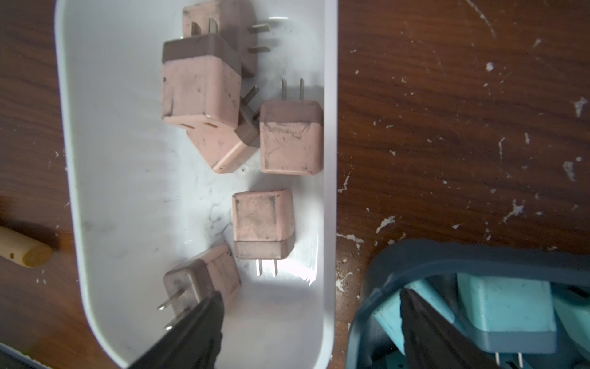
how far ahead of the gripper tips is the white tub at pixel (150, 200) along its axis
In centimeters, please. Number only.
7.9
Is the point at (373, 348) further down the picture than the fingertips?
yes
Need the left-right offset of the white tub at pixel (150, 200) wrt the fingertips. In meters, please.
0.124 to the left
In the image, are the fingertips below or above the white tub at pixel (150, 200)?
below
